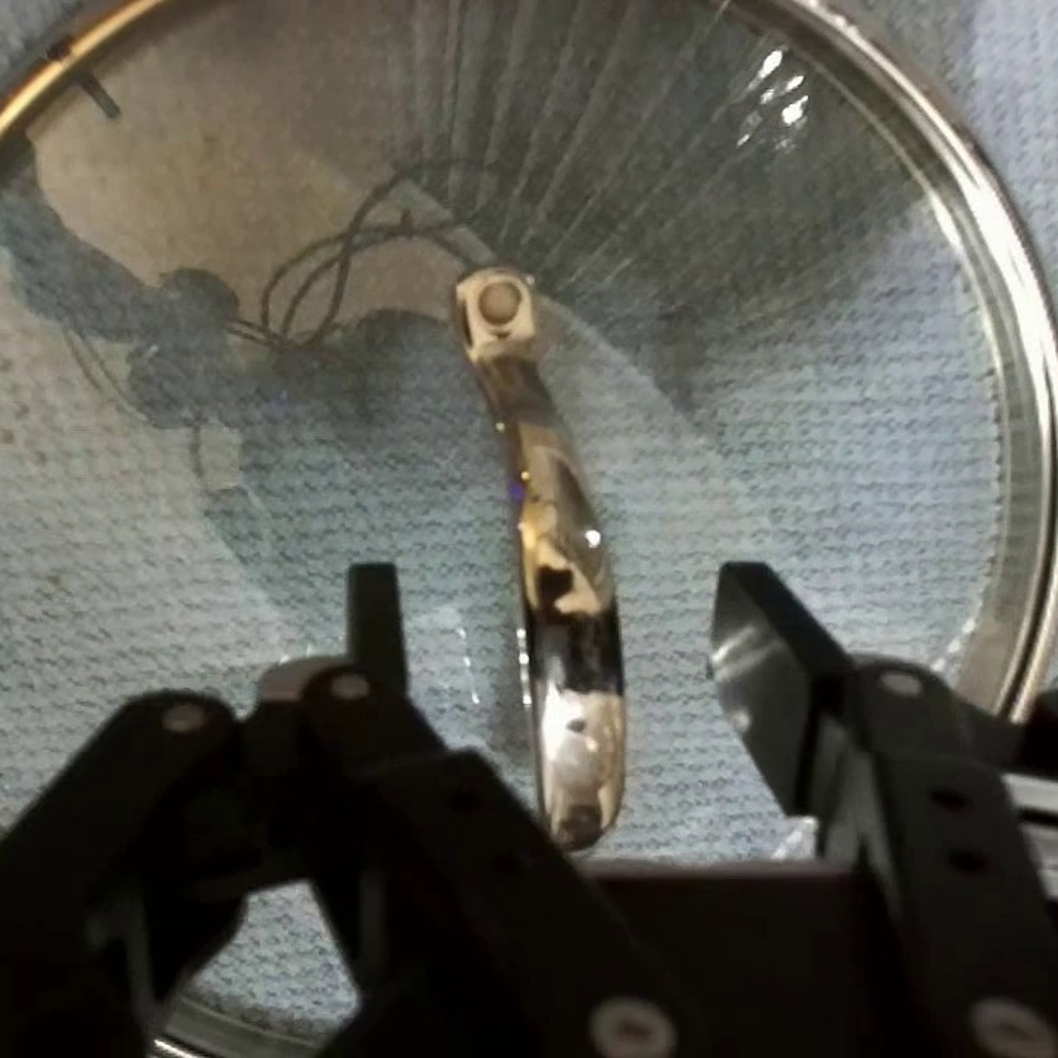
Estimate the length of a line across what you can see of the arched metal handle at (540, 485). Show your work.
Physical span ≈ 9.9 cm
Edge pixels: (503, 270), (602, 837)
Span in pixels = √((602 - 503)² + (837 - 270)²) = 576 px
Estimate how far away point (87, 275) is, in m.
0.20
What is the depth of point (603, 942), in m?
0.08
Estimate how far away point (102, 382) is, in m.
0.21
